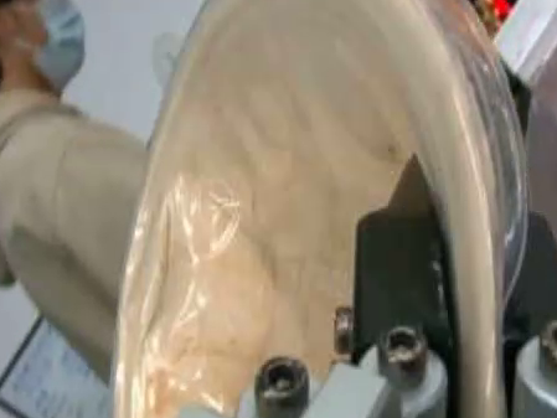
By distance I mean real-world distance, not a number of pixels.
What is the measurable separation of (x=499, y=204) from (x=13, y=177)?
0.94 m

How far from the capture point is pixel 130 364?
215mm

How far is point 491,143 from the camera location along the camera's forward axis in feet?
0.38

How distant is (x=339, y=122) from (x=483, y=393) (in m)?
0.08

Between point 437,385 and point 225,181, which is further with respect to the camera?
point 225,181

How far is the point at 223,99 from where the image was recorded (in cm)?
20.0

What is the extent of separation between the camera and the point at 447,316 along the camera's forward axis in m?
0.11

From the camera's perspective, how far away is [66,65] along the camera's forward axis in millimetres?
1130

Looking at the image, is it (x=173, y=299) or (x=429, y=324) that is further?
(x=173, y=299)

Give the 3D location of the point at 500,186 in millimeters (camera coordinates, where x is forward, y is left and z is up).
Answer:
(114, -44, 3)

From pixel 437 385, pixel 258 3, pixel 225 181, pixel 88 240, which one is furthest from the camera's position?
pixel 88 240

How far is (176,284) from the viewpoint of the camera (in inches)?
8.45

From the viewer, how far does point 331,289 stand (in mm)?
188

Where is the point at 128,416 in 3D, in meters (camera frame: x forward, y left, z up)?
(0.213, 0.049, -0.052)

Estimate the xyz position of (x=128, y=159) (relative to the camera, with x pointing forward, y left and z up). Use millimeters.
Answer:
(903, 206, 53)

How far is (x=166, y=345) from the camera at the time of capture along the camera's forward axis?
0.698ft

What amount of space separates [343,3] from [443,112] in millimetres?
40

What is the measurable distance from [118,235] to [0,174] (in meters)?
0.21

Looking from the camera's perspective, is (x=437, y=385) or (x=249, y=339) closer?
(x=437, y=385)

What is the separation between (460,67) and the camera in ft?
0.39

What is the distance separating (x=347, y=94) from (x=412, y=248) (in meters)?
0.06

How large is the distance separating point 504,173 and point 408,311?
31 mm

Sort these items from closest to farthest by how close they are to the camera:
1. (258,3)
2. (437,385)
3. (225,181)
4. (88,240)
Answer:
1. (437,385)
2. (258,3)
3. (225,181)
4. (88,240)
